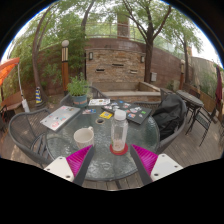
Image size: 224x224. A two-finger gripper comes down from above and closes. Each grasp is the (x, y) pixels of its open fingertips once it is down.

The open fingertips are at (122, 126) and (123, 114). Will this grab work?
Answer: Yes

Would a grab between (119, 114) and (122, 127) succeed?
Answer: Yes

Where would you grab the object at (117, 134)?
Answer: [[111, 118], [128, 122]]

